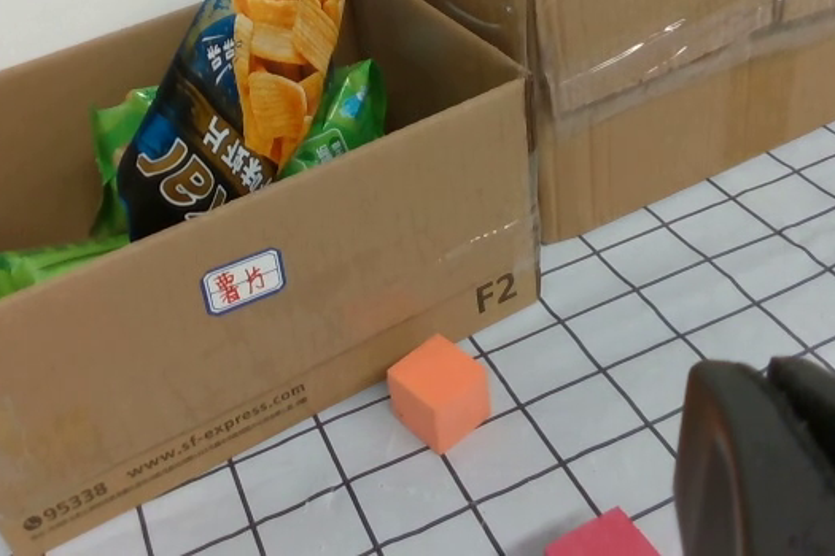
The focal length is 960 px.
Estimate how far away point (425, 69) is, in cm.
55.5
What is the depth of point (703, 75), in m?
0.554
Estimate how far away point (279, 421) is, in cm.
49.7
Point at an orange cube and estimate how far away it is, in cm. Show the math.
Location: (438, 385)
Opposite edges: (409, 354), (473, 429)
Size in the image = sqrt((473 - 409)**2 + (429 - 354)**2) = 99 px
Physical size ~ 4.9 cm
Distance = focal length * physical size / size in the image = 960 * 4.9 / 99 = 47.5 cm
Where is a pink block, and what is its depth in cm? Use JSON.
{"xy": [611, 528], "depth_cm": 39.5}
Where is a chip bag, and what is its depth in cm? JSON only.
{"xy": [236, 102], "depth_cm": 45.6}
